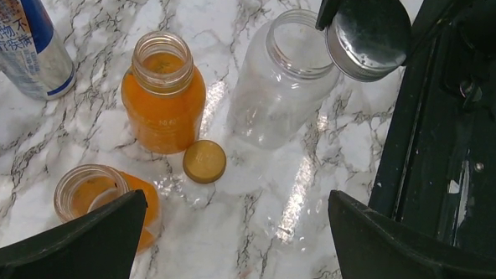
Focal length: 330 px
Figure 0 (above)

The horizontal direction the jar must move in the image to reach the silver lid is right.
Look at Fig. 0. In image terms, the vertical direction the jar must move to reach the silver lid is up.
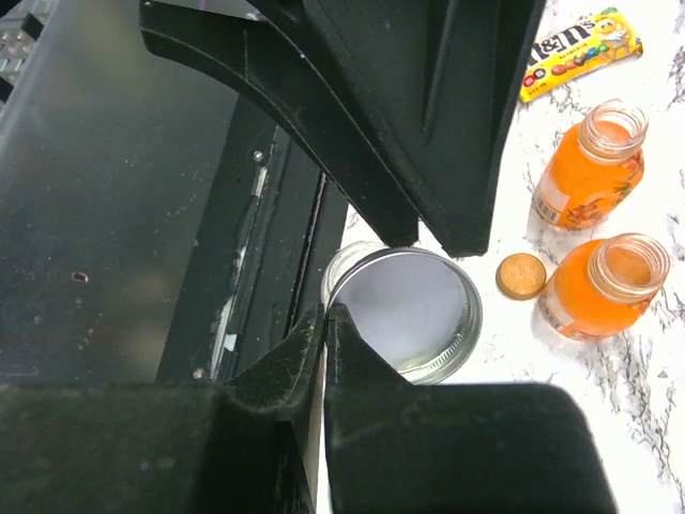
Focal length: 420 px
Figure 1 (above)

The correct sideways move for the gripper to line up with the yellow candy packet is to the right.
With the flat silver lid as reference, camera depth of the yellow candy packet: farther.
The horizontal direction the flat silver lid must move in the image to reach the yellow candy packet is right.
